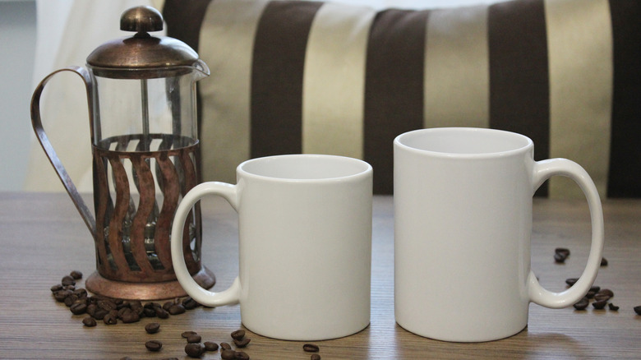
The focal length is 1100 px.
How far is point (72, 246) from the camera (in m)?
0.89
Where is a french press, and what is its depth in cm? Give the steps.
Position in the image: (137, 157)
Endpoints: (135, 9), (140, 297)
Size in pixels = sqrt((140 - 135)^2 + (297 - 9)^2) = 288 px
Physical size: about 20.6 cm
Depth = focal length * physical size / size in pixels = 1100 * 20.6 / 288 = 78.7 cm
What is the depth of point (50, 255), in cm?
87.2
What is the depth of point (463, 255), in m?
0.69
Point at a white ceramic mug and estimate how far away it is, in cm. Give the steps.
Position in the image: (474, 232)
Endpoints: (472, 128), (474, 340)
Size in pixels = sqrt((474 - 472)^2 + (340 - 128)^2) = 212 px
Physical size: about 13.4 cm
Depth = focal length * physical size / size in pixels = 1100 * 13.4 / 212 = 69.5 cm
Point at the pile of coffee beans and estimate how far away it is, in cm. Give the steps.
Position in the image: (113, 305)
Endpoints: (53, 295), (197, 306)
Size in pixels = sqrt((197 - 53)^2 + (306 - 295)^2) = 144 px
Physical size: about 9.9 cm
Depth = focal length * physical size / size in pixels = 1100 * 9.9 / 144 = 75.6 cm
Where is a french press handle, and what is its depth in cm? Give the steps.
Position in the image: (49, 147)
Endpoints: (54, 71), (94, 237)
Size in pixels = sqrt((94 - 54)^2 + (237 - 71)^2) = 171 px
Physical size: about 12.3 cm
Depth = focal length * physical size / size in pixels = 1100 * 12.3 / 171 = 79.1 cm
